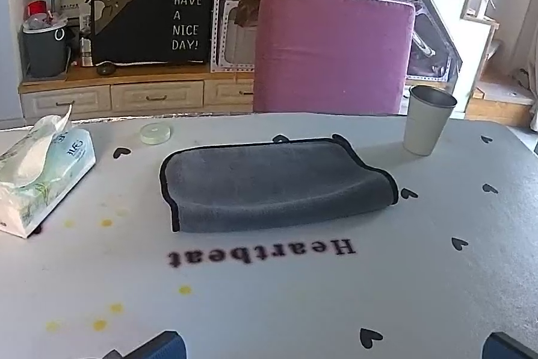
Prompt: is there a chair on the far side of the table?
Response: Yes, there is.

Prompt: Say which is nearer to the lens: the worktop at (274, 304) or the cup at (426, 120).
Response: worktop

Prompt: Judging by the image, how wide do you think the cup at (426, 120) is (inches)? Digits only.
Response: 2.6

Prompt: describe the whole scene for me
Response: A pale table printed with dark hearts and the word "Heartbeat" holds a grey cloth with black edging, a tissue pack on the left and a cup on the right. A pinkish-purple chair stands behind it, with wooden drawers and a black sign further back. Two blue gripper tips show at the bottom edge.

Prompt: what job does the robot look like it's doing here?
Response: It looks like it's folding or unfolding a cloth on the table.

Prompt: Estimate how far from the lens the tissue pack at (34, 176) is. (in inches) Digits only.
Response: 17.6

